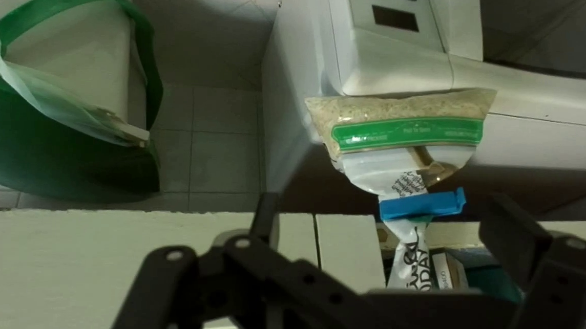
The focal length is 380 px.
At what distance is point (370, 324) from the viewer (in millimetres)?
73

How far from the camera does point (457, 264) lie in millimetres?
330

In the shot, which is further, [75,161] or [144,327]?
[75,161]

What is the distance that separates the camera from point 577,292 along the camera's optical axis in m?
0.084

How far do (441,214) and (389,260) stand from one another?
56mm

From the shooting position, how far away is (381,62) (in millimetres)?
261

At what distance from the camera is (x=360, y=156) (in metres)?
0.262

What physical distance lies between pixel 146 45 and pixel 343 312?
475 mm

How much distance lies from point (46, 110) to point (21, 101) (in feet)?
0.071

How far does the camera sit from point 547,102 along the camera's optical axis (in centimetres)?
29.8

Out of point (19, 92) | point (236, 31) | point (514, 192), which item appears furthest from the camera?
point (236, 31)

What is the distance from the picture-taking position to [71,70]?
1.123 ft

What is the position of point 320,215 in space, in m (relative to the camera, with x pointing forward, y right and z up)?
(0.269, 0.020, -0.037)

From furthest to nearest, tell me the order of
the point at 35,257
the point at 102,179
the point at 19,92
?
the point at 102,179, the point at 19,92, the point at 35,257

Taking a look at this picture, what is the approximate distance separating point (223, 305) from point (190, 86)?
0.594 metres

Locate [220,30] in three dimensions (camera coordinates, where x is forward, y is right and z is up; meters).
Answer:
(0.557, -0.106, 0.196)

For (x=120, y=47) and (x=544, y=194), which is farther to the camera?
(x=544, y=194)

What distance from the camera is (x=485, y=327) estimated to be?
3.24 inches

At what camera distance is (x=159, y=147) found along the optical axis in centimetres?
59.6

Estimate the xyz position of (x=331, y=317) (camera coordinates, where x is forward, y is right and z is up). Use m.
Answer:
(0.078, 0.008, -0.032)

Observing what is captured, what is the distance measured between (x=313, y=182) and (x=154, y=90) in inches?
11.14

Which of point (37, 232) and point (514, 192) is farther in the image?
point (514, 192)

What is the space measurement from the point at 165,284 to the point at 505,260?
0.389 ft
